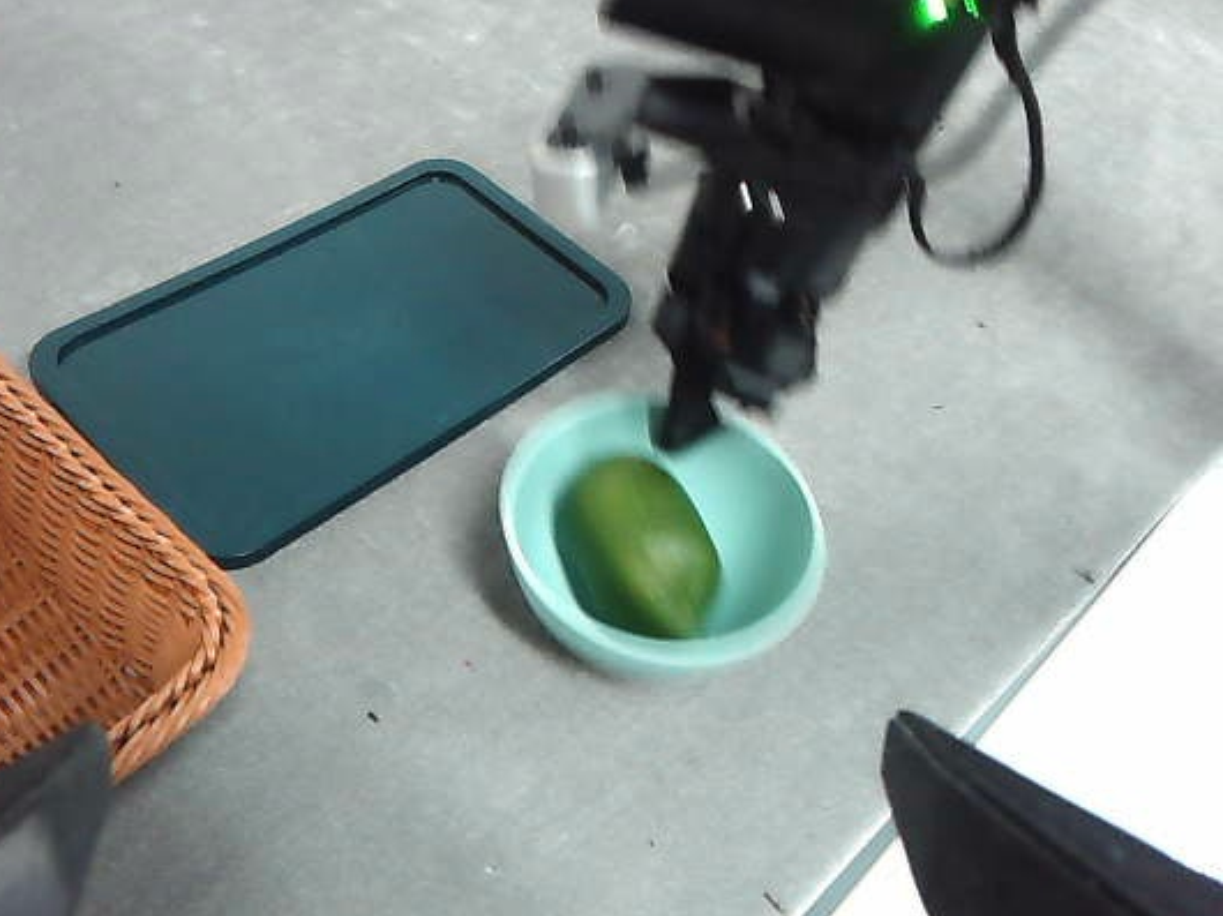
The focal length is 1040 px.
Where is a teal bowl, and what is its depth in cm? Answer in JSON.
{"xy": [748, 492], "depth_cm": 42.6}
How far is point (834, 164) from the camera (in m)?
0.349
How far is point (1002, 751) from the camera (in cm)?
41.2
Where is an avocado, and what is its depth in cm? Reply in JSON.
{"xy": [640, 561], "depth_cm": 40.1}
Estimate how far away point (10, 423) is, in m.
0.398
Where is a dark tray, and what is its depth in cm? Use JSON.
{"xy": [278, 379], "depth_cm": 49.4}
